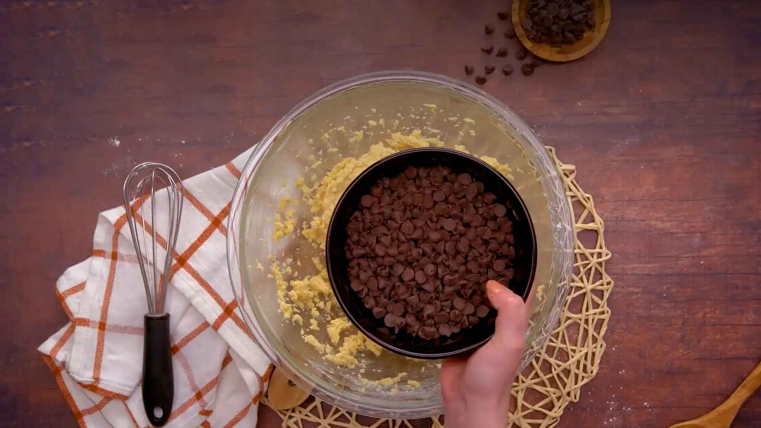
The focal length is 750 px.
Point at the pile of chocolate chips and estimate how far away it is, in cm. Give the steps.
Position in the image: (428, 251)
Edge pixels: (395, 330), (462, 174)
Apparent size = sqrt((462 - 395)^2 + (330 - 174)^2) = 170 px
Physical size: about 12.7 cm
Distance from the camera = focal length * physical size / apparent size = 750 * 12.7 / 170 = 56.0 cm
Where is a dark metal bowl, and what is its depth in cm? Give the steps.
Position in the image: (342, 262)
Edge pixels: (364, 333), (491, 167)
Apparent size = sqrt((491 - 364)^2 + (333 - 167)^2) = 209 px
Physical size: about 15.4 cm
Distance from the camera = focal length * physical size / apparent size = 750 * 15.4 / 209 = 55.3 cm
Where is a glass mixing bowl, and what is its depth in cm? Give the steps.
Position in the image: (352, 138)
Edge pixels: (264, 349), (495, 99)
Apparent size = sqrt((495 - 264)^2 + (349 - 99)^2) = 340 px
Physical size: about 27.4 cm
Distance from the camera = focal length * physical size / apparent size = 750 * 27.4 / 340 = 60.4 cm
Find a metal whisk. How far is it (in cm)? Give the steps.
Position in the image: (148, 240)
Edge pixels: (152, 162), (159, 425)
Apparent size = sqrt((159 - 152)^2 + (425 - 162)^2) = 263 px
Physical size: about 21.8 cm
Distance from the camera = focal length * physical size / apparent size = 750 * 21.8 / 263 = 62.2 cm
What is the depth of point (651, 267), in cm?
64.6
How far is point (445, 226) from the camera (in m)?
0.556
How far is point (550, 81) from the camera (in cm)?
64.8
